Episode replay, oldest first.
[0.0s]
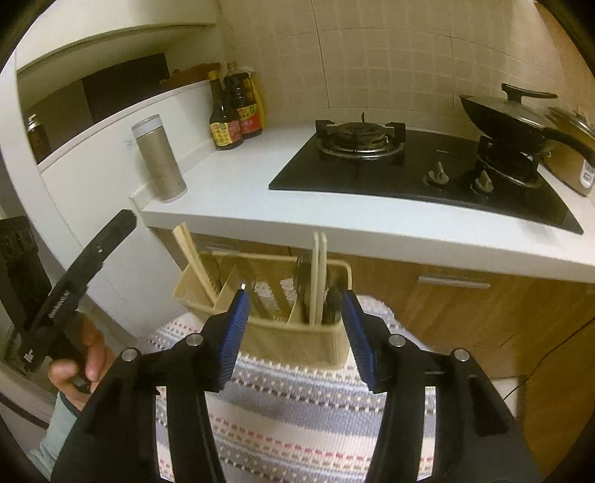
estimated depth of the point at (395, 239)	11 inches.
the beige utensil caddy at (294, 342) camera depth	8 inches.
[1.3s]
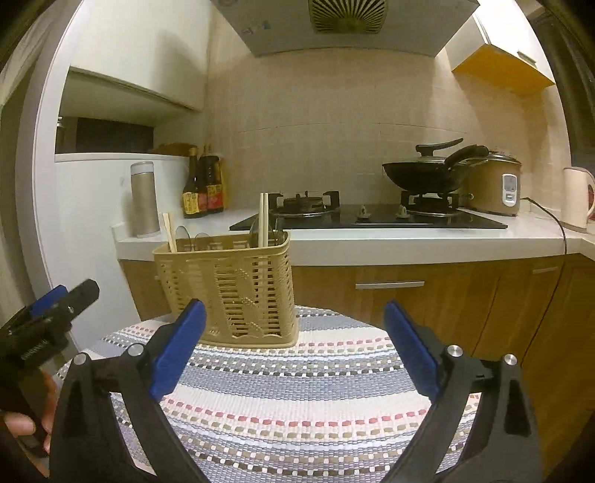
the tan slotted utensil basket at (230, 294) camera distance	10 inches.
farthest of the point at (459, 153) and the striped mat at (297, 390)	The point at (459, 153).
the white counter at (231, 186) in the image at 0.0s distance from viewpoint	18 inches.
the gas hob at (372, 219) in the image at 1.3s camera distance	20 inches.
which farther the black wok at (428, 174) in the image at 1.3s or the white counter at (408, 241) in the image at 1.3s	The black wok.
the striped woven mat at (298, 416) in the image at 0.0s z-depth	9 inches.
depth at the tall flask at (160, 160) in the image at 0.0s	16 inches.
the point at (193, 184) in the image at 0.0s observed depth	20 inches.
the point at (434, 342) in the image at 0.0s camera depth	18 inches.
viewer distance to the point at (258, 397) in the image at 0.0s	10 inches.
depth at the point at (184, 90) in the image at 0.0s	20 inches.
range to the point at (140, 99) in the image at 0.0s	25 inches.
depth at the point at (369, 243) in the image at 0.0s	12 inches.
